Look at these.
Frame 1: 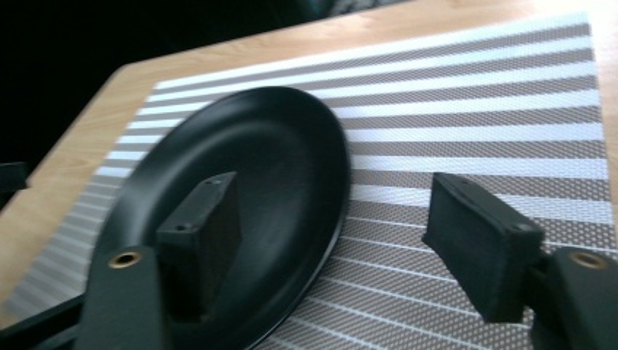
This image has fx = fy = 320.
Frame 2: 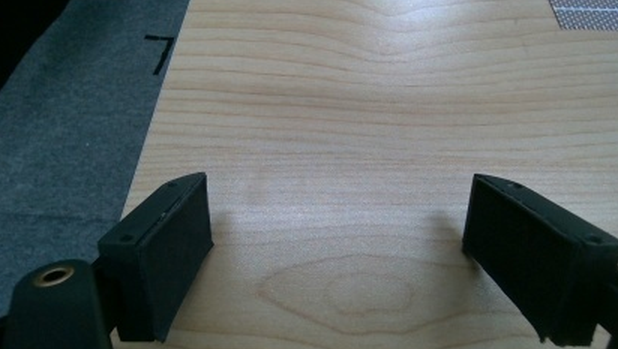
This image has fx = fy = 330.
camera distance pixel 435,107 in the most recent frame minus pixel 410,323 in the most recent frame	3.3cm
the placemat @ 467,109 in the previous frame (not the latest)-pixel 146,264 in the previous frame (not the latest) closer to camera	Pixel 146,264 in the previous frame (not the latest)
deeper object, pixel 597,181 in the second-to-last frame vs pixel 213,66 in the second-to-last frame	Pixel 213,66 in the second-to-last frame
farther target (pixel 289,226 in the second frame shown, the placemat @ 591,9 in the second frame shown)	The placemat @ 591,9 in the second frame shown
